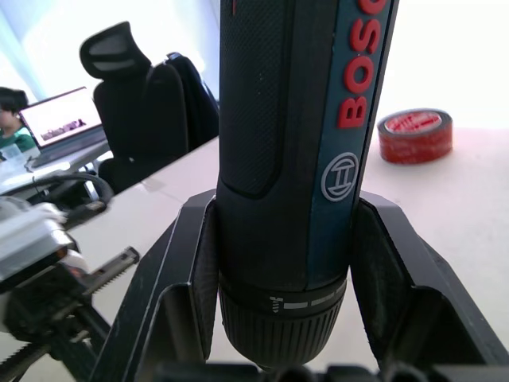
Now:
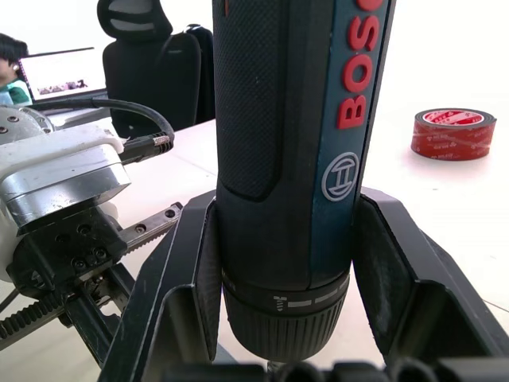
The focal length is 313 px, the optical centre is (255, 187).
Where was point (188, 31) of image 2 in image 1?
[167, 61]
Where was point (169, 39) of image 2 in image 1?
[150, 71]
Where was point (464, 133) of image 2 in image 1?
[422, 139]
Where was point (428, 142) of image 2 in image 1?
[391, 150]
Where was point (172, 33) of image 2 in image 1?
[152, 65]
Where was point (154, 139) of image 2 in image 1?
moved
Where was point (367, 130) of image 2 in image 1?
on the gripper
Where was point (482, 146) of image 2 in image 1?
[441, 148]
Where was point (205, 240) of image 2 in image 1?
on the gripper
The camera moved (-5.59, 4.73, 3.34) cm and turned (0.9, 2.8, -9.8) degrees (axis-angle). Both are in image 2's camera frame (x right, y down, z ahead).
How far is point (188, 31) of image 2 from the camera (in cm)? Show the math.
In image 1: (167, 61)
Lens distortion: small
Corrected for the turn = (167, 61) rotated by (-0.9, -2.8, 9.8) degrees = (174, 51)
Parallax in y = 51 - 31 = 20 px
Pixels from centre = 51 - 187 = -136 px
Depth = (focal length × move down - pixels from centre × move ahead) / parallax = (313 × 4.73 - (-136) × 3.34) / 20 = (1480.49 - (-454.24)) / 20 = 1934.73 / 20 = 96.7 cm
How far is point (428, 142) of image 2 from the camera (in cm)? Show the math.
In image 1: (391, 150)
Lens distortion: small
Corrected for the turn = (391, 150) rotated by (-0.9, -2.8, 9.8) degrees = (377, 178)
Parallax in x = 377 - 428 = -51 px
Pixels from centre = 377 - 255 = 122 px
Depth = (focal length × move right - pixels from centre × move ahead) / parallax = (313 × (-5.59) - 122 × 3.34) / (-51) = (-1749.67 - 407.48) / (-51) = -2157.15 / (-51) = 42.3 cm
